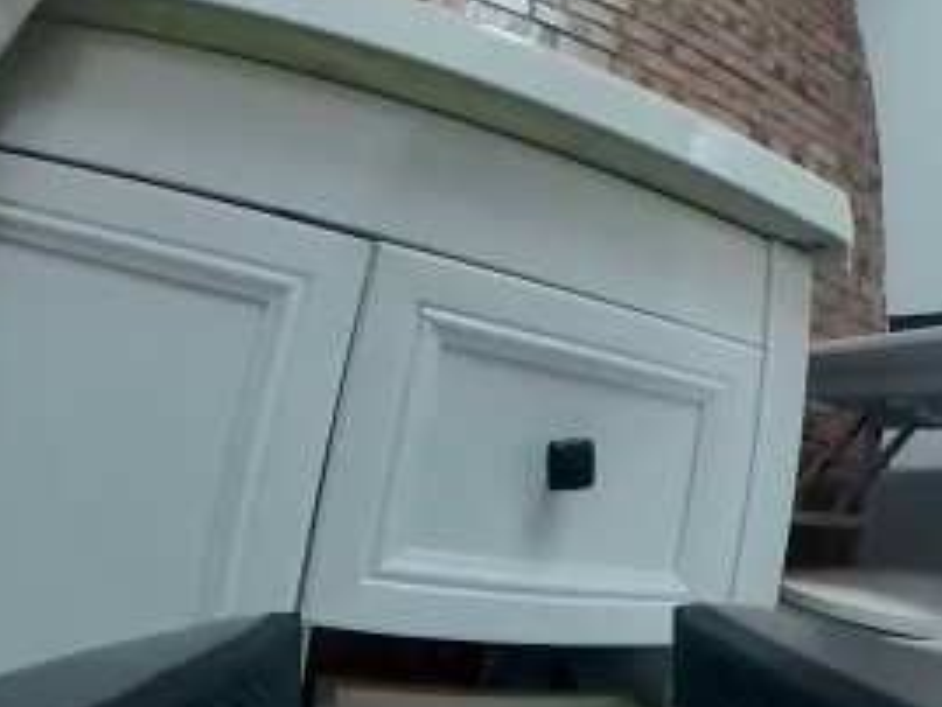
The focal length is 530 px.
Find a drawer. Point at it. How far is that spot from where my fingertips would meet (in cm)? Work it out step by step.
Where the fingertips would meet: pixel (506, 579), depth ≈ 11.0 cm
Drawer: pixel (446, 530), depth ≈ 29.6 cm
Forward = object depth − fingertip depth = 29.6 − 11.0 = 18.6 cm
Right of the fingertips ≈ -2.2 cm
Down from the fingertips ≈ 5.9 cm
Distance = √(forward² + right² + down²) = √(18.6² + (-2.2)² + 5.9²) = 19.6 cm
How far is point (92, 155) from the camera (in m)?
0.264
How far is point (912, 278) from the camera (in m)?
1.023
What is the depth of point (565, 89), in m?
0.312
